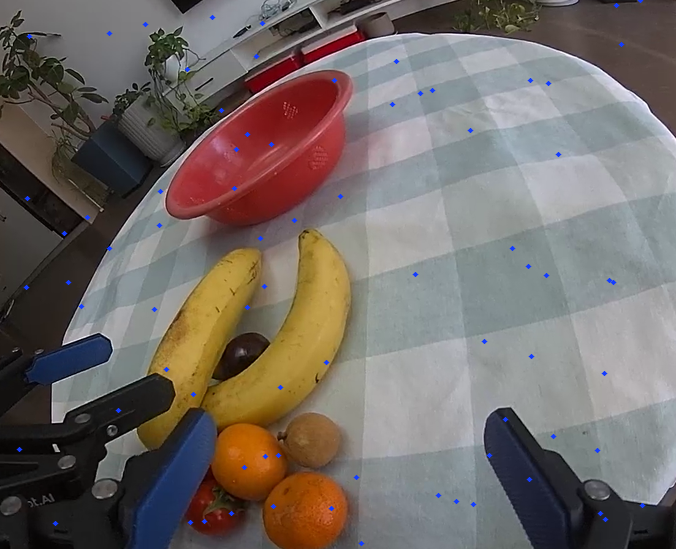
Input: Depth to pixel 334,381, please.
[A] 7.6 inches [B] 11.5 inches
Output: [A]
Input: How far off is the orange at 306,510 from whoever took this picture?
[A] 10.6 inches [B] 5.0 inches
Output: [B]
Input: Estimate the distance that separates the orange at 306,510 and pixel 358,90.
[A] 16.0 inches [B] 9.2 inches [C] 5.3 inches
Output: [A]
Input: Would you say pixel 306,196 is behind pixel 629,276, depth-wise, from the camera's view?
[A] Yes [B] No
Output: [A]
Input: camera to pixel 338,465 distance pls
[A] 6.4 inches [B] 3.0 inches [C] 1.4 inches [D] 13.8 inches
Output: [A]
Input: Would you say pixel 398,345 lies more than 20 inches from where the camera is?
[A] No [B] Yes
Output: [A]
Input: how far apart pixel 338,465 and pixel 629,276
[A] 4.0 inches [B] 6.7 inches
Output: [B]
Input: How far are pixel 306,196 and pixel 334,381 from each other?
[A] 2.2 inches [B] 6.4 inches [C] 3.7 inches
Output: [B]
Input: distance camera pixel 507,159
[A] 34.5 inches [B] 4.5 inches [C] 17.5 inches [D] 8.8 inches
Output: [D]
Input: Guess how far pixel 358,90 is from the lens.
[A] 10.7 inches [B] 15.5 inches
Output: [B]
